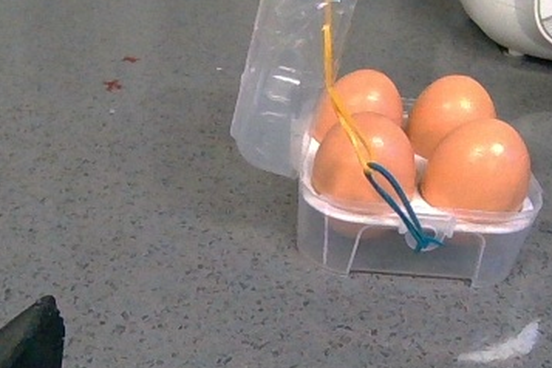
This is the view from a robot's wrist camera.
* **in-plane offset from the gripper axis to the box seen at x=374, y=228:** Right by 3.6 cm / down by 6.1 cm.
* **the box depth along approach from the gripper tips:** 12.0 cm.
